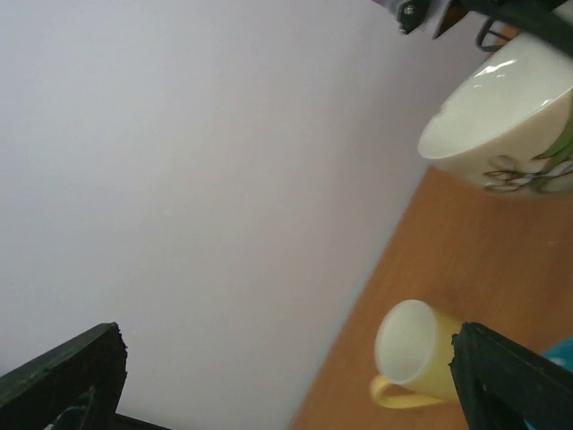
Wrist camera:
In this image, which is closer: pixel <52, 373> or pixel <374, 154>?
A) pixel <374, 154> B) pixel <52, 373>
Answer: B
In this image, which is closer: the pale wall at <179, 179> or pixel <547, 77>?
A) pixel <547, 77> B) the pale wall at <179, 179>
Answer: A
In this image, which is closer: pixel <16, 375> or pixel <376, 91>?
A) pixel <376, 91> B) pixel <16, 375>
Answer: B
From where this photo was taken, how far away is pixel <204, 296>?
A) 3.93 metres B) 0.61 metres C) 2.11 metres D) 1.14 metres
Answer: B
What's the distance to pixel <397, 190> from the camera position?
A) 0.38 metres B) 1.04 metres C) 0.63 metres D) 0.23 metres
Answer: C
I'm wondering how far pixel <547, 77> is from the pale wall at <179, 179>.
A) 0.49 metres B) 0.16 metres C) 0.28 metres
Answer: A
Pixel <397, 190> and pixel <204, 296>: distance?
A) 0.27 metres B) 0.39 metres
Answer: B
